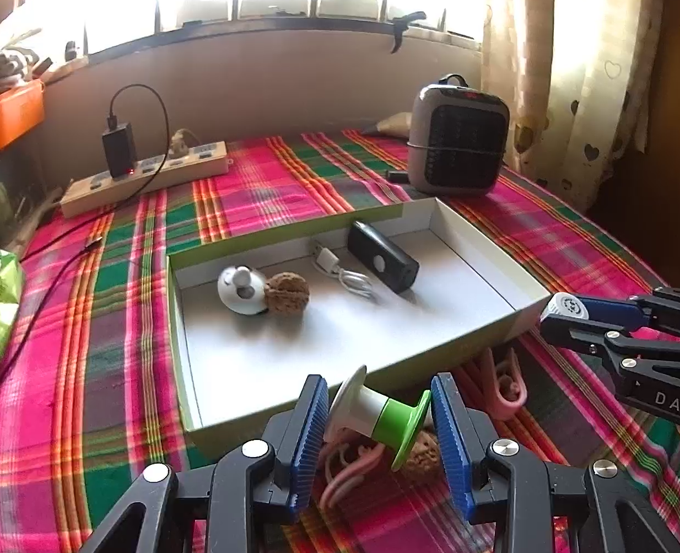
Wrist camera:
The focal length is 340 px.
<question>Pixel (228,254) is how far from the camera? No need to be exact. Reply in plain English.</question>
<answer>Along the camera's viewing axis, pixel (228,254) is 0.25 m out.</answer>
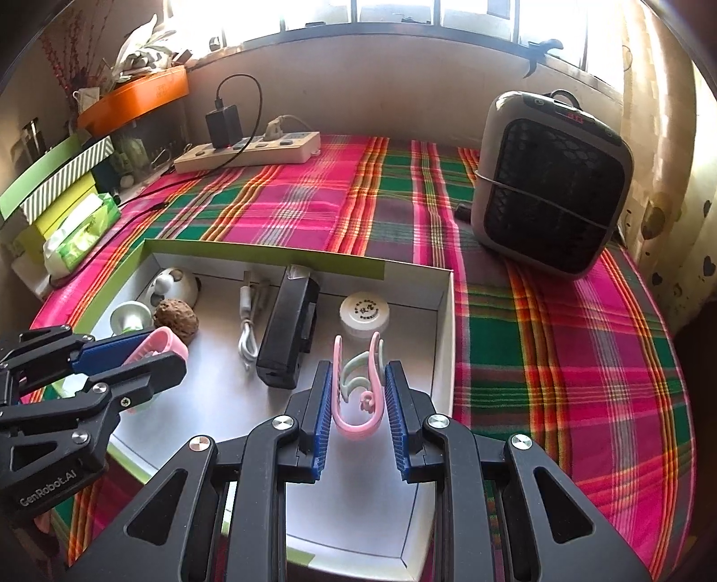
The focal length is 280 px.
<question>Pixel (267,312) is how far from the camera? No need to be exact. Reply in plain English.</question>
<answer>Along the camera's viewing axis, pixel (267,312) is 0.17 m out.</answer>
